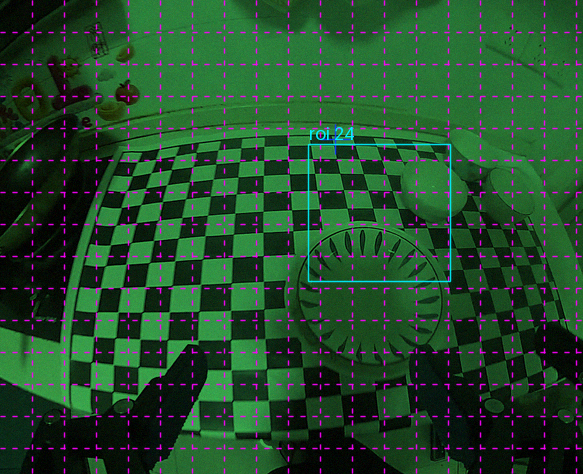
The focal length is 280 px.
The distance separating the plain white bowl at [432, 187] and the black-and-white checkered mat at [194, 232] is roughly 39.7 cm.
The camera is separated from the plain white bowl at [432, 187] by 43.8 cm.
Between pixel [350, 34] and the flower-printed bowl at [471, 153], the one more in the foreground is pixel [350, 34].
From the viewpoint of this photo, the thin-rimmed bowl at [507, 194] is 44.1 cm away.
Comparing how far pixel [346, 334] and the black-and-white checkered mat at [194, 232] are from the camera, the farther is the black-and-white checkered mat at [194, 232].
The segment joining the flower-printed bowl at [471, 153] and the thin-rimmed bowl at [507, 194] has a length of 11.0 cm.
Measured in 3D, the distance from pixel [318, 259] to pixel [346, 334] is 10.0 cm.
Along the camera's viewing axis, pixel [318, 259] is 35.9 cm out.
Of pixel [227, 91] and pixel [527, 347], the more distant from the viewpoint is pixel [227, 91].
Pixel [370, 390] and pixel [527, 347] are 28.9 cm apart.
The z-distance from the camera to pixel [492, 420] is 6.0 cm.
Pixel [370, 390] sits 30.7 cm from the camera.
